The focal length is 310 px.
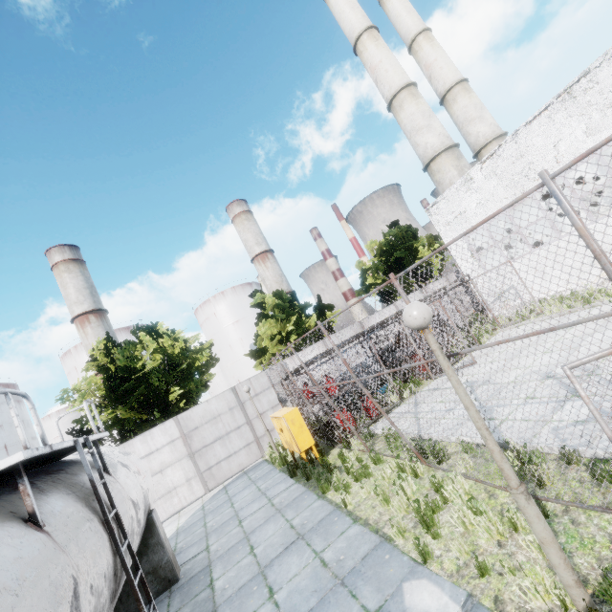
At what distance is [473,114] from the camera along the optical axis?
88.3 feet

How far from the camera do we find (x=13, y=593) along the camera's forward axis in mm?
2561

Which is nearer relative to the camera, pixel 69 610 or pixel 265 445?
pixel 69 610

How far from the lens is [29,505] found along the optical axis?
11.4 ft

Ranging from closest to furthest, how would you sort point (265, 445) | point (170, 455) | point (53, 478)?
point (53, 478) < point (170, 455) < point (265, 445)

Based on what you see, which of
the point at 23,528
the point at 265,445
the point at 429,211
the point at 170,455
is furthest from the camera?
the point at 429,211

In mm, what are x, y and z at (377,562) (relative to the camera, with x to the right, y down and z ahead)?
(1162, 4189, 4992)

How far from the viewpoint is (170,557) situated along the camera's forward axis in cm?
773

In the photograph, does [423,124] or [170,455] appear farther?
[423,124]

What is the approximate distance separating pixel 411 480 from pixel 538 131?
15.3 metres

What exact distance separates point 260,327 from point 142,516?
41.3 feet

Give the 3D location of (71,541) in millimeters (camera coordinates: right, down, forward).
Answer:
(-2826, 2838, 3684)

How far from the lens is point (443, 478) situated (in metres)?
6.23

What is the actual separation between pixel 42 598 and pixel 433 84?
3778 centimetres

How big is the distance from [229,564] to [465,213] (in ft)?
61.0

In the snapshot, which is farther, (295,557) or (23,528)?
(295,557)

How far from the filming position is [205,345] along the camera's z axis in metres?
20.2

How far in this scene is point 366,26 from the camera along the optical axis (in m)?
25.2

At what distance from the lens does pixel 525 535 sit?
3.82 m

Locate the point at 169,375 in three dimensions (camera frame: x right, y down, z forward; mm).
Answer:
(-8092, 4117, 18172)

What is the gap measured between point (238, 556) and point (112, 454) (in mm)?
4099

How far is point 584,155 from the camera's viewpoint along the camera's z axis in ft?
9.29

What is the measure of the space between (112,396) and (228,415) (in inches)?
287
